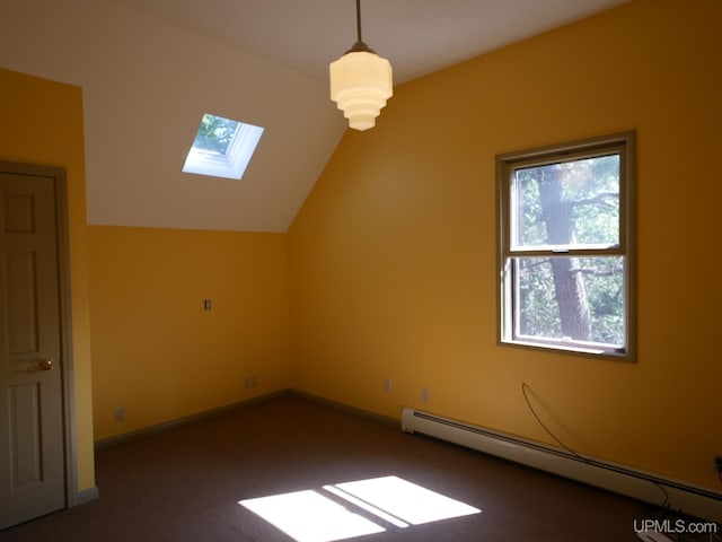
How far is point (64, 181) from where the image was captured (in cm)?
296

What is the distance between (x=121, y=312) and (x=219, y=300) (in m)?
0.98

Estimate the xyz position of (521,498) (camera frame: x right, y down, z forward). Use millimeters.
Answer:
(1049, 1484, 3002)

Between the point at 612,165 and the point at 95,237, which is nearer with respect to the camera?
the point at 612,165

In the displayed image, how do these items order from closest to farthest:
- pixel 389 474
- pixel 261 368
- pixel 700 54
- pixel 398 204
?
pixel 700 54 < pixel 389 474 < pixel 398 204 < pixel 261 368

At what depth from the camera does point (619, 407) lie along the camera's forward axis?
3025 mm

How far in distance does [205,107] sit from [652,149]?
3.16 metres

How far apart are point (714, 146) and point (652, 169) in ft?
1.05

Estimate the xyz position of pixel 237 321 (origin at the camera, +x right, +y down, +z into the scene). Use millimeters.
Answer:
(-1326, 539, 4938)

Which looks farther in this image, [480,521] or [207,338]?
[207,338]

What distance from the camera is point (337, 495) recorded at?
313 cm

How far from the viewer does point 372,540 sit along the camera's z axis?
2613mm

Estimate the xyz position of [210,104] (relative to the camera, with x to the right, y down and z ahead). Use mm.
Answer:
(-1181, -1305, 3605)

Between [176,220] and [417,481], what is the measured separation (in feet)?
10.2

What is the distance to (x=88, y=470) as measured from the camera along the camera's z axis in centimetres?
309

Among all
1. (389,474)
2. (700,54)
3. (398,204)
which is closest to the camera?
(700,54)

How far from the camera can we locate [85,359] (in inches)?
121

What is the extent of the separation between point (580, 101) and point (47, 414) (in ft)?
13.2

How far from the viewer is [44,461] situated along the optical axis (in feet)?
9.47

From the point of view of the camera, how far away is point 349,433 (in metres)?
4.21

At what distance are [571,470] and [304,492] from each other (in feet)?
6.01

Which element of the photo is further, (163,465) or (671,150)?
(163,465)

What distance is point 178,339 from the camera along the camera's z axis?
4.45m
